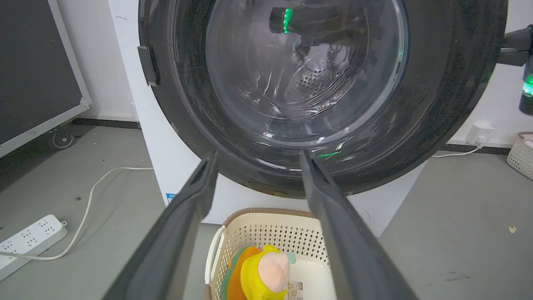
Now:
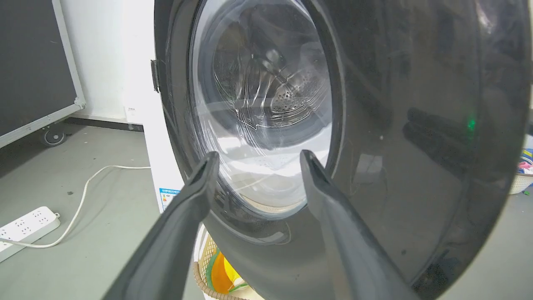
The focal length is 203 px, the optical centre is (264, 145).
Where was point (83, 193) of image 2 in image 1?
[89, 198]
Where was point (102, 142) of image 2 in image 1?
[111, 142]
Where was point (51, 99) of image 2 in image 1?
[55, 101]
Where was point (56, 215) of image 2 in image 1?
[63, 223]
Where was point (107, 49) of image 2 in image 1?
[108, 44]
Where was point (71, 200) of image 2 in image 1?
[79, 206]
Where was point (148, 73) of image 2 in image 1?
[138, 62]
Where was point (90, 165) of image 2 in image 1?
[99, 167]
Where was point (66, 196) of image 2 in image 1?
[74, 202]
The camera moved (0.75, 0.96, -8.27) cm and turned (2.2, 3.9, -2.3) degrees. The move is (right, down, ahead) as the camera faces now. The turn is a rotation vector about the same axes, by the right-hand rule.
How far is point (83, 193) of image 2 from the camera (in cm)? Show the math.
Same point in image 1: (89, 198)
Lens distortion: too large to triangulate
Depth by eye ≈ 72.1 cm
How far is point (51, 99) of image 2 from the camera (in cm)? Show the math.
Same point in image 1: (55, 101)
Lens distortion: too large to triangulate
Depth by eye ≈ 83.8 cm
